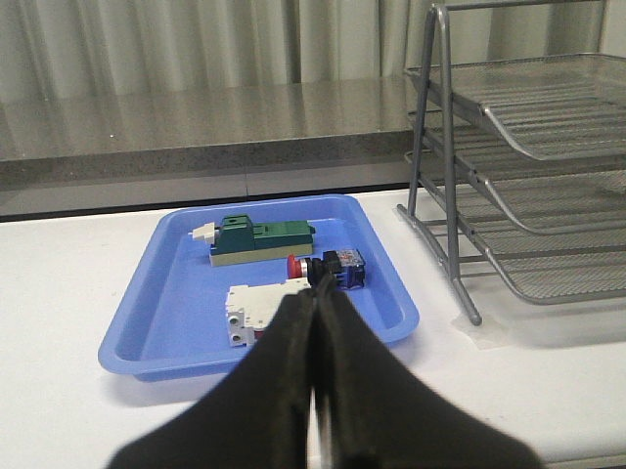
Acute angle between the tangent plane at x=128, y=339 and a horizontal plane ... 64 deg
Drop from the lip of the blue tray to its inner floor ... 1 inch
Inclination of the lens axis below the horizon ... 26 deg
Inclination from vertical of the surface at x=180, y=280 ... 89 deg
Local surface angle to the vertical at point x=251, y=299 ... 89 deg
